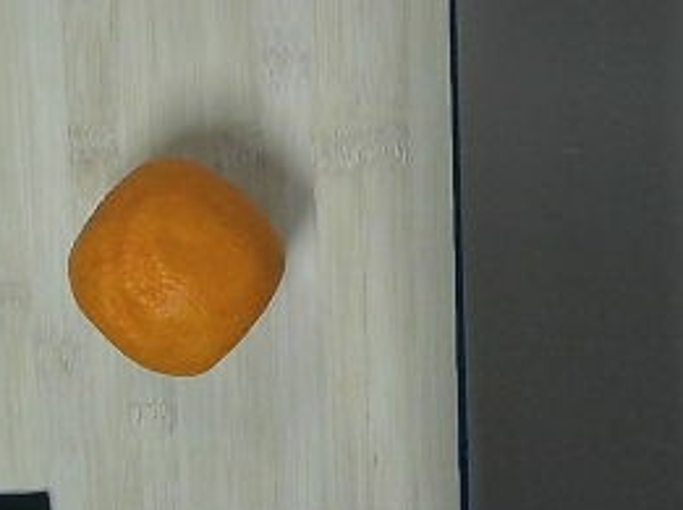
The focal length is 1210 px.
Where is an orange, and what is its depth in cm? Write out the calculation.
Pixel: (176, 270)
Endpoints: (109, 342), (243, 188)
Apparent span = √((243 − 109)² + (342 − 188)²) = 204 px
True span ≈ 7.1 cm
Distance = focal length × true span / apparent span = 1210 × 7.1 / 204 = 42.1 cm
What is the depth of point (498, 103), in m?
0.476
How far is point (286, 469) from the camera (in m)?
0.490
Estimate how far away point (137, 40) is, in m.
0.461
